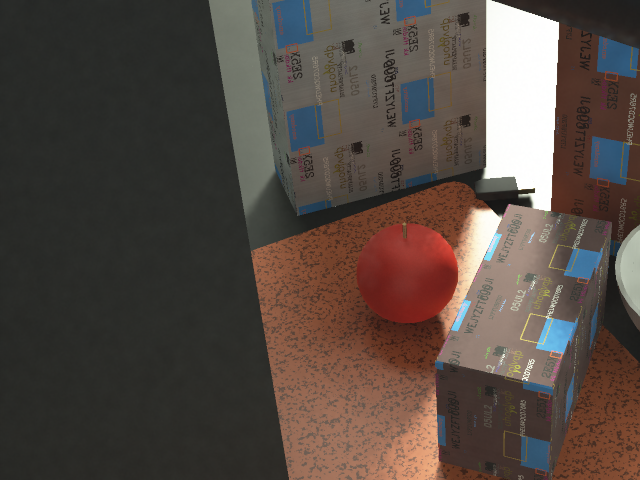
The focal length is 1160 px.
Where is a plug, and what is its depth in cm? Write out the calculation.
Pixel: (502, 188)
Edge pixels: (475, 190), (534, 185)
Size in the image = √((534 − 475)² + (190 − 185)²) = 59 px
True size ≈ 4.1 cm
Depth = focal length × true size ÷ size in the image = 1160 × 4.1 ÷ 59 = 80.6 cm
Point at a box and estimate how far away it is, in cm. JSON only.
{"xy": [522, 344], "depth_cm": 59.3}
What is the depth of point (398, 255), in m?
0.691
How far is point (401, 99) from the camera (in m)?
0.789
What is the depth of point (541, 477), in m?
0.613
